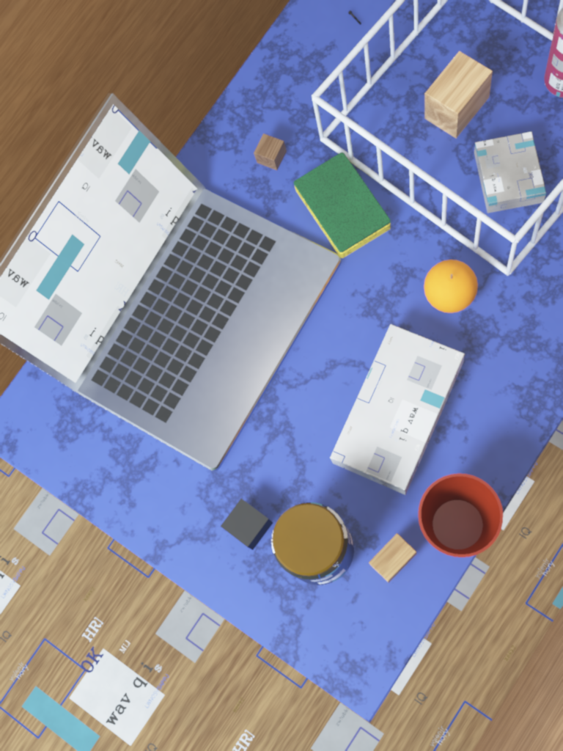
Query: how much behind the cube seen at x=270, y=152 is the spot at x=150, y=126
Measure in m. Leave out the unit.
Result: 0.49
Query: I want to know how far the cup seen at x=460, y=515 is from the camera. Measure in m. Leave out the unit.
Result: 1.18
Query: Distance from camera to the spot at x=525, y=204: does it exceed 2m?
Result: no
Query: how far is it the block seen at x=393, y=557 to the cube seen at x=270, y=152
Measure in m. Leave out the unit.
Result: 0.52
Query: How far does the camera sit from the block seen at x=393, y=557? Measure in m. Leave out the unit.
Result: 1.15
Query: Give the 3D distance separating the cup seen at x=460, y=515 and the spot at x=491, y=510. Measure in m. Leave out the unit.
Result: 0.06
Query: please estimate depth for the spot at x=72, y=691
Measure in m. Leave out the unit.
Result: 1.96
Query: Estimate the camera's range to the spot at x=238, y=505. Measure in m. Leave out the unit.
Result: 1.18
